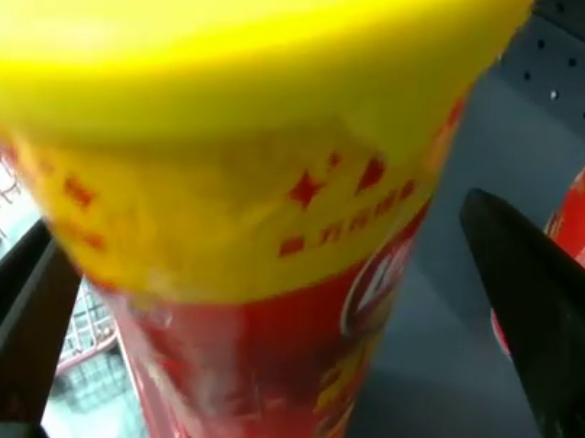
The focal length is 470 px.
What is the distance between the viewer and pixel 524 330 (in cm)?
10.0

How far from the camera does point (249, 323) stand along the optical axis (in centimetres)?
6.4

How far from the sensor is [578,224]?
172mm

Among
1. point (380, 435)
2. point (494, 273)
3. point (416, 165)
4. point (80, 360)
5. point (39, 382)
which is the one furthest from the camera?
point (80, 360)

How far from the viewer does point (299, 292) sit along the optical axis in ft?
0.200

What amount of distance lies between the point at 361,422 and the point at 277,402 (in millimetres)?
130

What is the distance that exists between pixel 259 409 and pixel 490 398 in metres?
0.159

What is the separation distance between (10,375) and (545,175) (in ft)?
1.002

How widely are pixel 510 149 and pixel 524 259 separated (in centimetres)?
24.0

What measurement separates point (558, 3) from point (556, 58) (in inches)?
1.28

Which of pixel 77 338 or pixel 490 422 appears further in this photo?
pixel 77 338

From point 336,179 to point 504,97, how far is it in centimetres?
34.4

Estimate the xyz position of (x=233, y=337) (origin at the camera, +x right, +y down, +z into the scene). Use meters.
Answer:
(-0.008, 0.017, 0.068)

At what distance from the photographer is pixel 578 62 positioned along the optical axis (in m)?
0.307

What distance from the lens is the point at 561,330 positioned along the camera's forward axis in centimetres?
8.9

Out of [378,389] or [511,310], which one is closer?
[511,310]

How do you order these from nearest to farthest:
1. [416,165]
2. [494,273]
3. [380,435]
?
[416,165], [494,273], [380,435]

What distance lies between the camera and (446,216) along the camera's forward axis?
28.2 centimetres

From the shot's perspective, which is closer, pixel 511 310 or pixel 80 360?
pixel 511 310

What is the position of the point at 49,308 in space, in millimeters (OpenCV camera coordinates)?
(-49, 18, 91)

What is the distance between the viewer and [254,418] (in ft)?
0.325

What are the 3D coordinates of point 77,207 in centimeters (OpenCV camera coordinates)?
(-2.2, -0.1, 4.6)

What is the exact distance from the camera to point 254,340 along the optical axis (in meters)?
0.069
